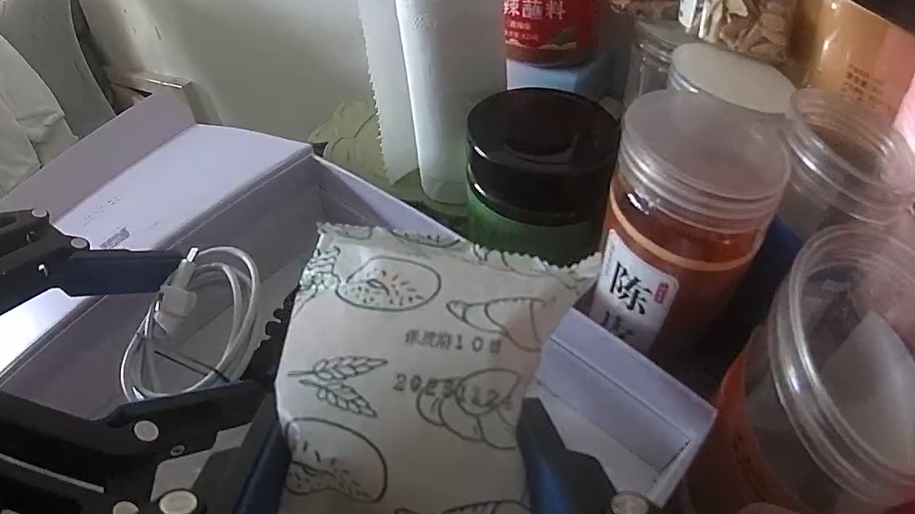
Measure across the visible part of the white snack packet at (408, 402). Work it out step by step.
True size ≈ 5.3 cm
Edges: (276, 386), (519, 417)
Size in pixels = sqrt((519 - 276)^2 + (417 - 386)^2) = 245 px
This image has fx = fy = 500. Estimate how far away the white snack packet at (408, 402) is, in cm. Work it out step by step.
Distance = focal length * true size / size in pixels = 500 * 5.3 / 245 = 10.8 cm
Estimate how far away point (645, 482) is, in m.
0.173
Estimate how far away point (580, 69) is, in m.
0.262
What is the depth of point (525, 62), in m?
0.264
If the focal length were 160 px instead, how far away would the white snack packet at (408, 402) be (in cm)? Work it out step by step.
Distance = focal length * true size / size in pixels = 160 * 5.3 / 245 = 3.5 cm
